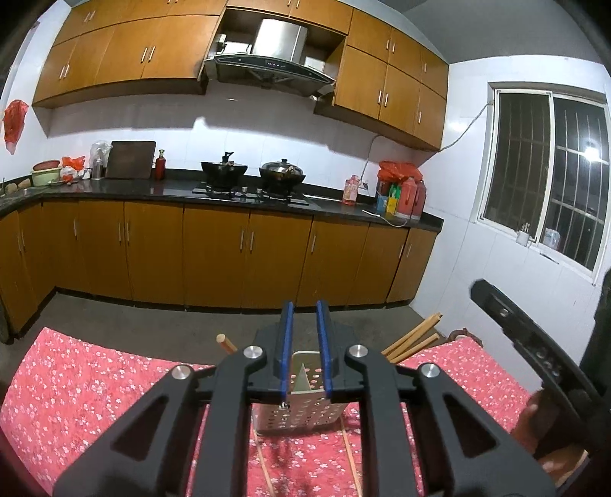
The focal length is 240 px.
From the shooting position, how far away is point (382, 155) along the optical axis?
6.659 feet

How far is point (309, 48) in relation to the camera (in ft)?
4.771

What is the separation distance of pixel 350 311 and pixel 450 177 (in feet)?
4.732

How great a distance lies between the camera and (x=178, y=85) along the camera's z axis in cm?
113.4

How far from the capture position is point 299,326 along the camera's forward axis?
1551 mm

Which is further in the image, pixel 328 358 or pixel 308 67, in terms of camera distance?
pixel 308 67

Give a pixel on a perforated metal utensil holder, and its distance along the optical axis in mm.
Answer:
(301,411), 260 mm

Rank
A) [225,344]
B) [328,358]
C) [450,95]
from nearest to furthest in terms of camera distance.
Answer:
[328,358]
[225,344]
[450,95]

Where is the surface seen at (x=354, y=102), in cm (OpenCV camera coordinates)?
(35.7, -105.1, 141.4)

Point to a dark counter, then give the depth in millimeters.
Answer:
[152, 189], 1191 millimeters

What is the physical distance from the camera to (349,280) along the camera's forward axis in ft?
5.564

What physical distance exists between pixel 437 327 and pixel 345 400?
2.119 m

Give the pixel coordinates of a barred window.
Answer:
(546, 168)

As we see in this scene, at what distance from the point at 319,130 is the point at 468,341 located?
180.5cm

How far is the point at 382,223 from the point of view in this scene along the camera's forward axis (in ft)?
5.256

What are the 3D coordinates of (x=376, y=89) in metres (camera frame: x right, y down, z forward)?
(0.543, -1.207, 1.409)

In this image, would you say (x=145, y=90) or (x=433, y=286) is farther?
(x=433, y=286)

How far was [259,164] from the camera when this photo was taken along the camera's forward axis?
1739mm

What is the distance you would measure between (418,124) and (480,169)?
644mm

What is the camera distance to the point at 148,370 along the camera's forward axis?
0.319 metres
